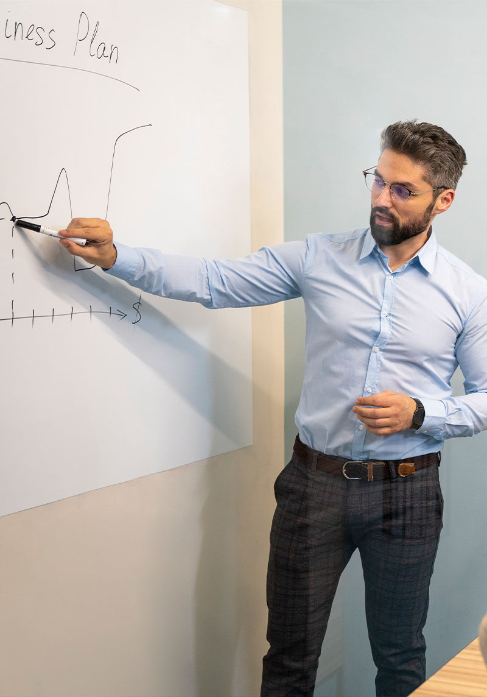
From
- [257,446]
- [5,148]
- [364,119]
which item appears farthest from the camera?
[257,446]

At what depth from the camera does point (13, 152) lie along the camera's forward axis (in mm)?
1114

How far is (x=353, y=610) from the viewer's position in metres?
1.42

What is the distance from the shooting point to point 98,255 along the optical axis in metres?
1.17

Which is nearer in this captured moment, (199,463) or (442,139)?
(442,139)

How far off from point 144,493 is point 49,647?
355 mm

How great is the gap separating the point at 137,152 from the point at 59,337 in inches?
16.4

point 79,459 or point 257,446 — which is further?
point 257,446

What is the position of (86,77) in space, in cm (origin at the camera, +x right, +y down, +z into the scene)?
(-30, -51, 119)

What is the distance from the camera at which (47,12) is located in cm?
113

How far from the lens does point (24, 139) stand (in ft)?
3.69

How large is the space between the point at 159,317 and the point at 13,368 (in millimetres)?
354

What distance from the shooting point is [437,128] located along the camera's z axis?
1222 millimetres

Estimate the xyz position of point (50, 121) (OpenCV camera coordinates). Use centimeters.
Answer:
(-35, -42, 115)

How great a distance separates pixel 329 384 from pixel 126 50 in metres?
0.80

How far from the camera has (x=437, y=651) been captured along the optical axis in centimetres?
131

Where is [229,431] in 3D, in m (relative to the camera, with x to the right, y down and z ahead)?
(-0.04, 0.21, 1.60)

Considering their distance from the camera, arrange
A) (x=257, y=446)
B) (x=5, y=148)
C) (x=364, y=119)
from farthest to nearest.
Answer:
1. (x=257, y=446)
2. (x=364, y=119)
3. (x=5, y=148)

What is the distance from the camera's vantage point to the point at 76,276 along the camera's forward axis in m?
1.22

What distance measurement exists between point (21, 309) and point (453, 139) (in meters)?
0.88

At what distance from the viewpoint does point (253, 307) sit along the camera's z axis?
1.63m

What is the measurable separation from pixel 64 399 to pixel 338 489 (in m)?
0.59

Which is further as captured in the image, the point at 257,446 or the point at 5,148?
the point at 257,446
